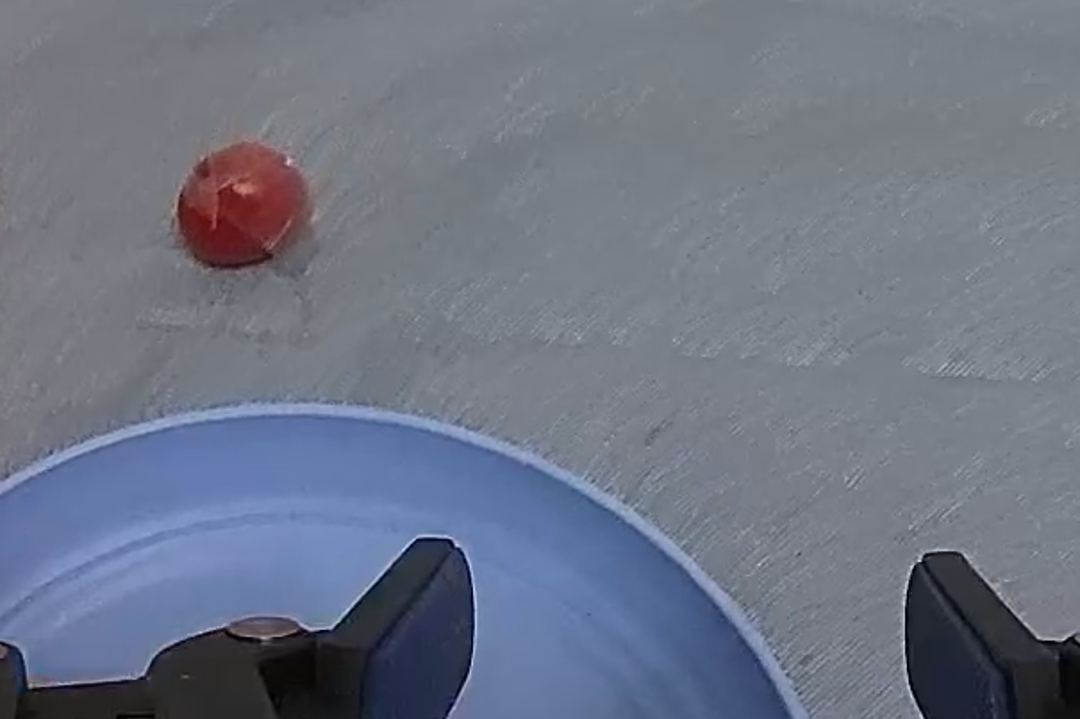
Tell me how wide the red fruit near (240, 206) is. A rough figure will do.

I'd put it at 34 millimeters.

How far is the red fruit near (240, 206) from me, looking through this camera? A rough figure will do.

Estimated at 318 millimeters.

